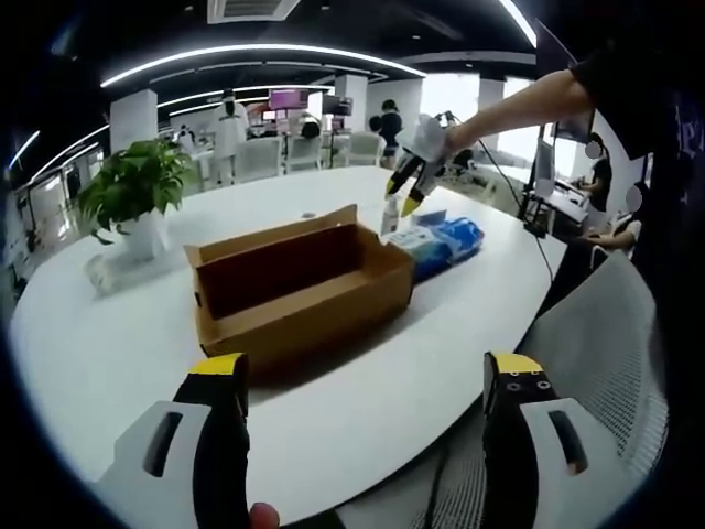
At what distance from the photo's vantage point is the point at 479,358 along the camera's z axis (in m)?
0.277

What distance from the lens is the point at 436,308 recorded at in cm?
36.7

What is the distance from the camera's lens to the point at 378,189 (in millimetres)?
936

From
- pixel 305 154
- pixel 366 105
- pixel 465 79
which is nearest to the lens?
pixel 305 154

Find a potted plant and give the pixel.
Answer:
(132,193)

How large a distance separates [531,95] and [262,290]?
0.537 meters

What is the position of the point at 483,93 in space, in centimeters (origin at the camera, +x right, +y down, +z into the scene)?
(277.2, -371.3, 386.7)

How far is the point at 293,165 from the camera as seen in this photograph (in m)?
2.671

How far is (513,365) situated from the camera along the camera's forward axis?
0.275 feet

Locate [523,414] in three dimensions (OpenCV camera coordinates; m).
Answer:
(0.055, 0.054, 0.050)

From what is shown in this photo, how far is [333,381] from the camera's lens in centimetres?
24.9

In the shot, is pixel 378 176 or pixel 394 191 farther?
pixel 378 176

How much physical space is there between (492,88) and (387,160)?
3.300 meters

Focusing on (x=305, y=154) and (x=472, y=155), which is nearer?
(x=305, y=154)

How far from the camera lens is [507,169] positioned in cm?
238.5

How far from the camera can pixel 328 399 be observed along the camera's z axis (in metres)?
0.229

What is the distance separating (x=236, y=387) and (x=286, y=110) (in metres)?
3.677

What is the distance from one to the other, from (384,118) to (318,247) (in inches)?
142.03
